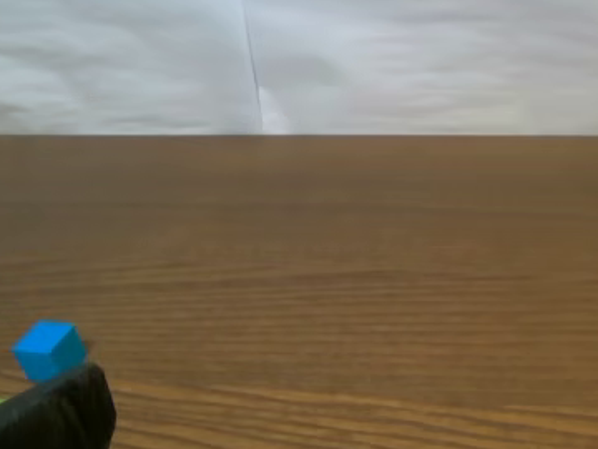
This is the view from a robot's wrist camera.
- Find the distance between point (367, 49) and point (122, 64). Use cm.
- 29.5 centimetres.
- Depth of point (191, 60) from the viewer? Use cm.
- 64.9 centimetres.
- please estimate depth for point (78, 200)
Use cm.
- 58.0 centimetres.
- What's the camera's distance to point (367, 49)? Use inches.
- 23.1 inches.
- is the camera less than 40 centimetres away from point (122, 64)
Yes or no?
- No.
